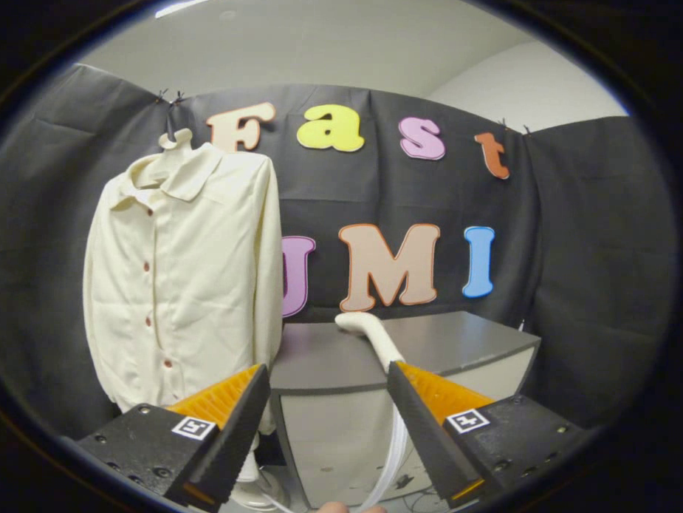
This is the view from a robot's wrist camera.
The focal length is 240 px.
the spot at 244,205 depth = 32.5 cm
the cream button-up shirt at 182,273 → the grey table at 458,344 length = 51.3 cm
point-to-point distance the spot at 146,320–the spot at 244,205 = 26.8 cm
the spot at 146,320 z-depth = 26.8 cm
